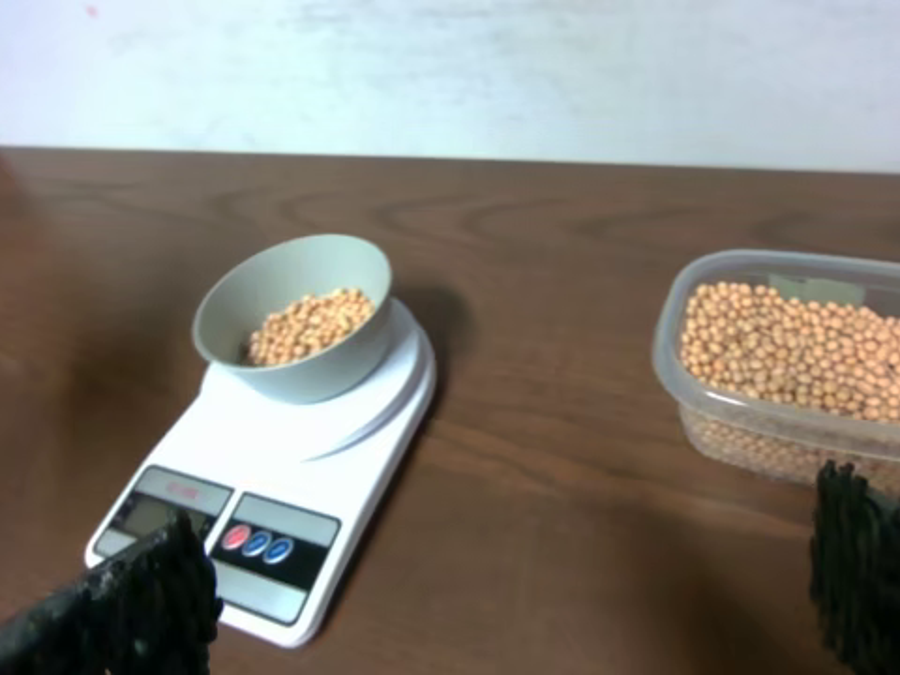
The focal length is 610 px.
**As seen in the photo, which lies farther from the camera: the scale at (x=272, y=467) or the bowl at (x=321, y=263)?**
the bowl

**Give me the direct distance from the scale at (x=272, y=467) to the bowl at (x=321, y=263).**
approximately 13.8 cm

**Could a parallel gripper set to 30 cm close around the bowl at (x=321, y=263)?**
yes

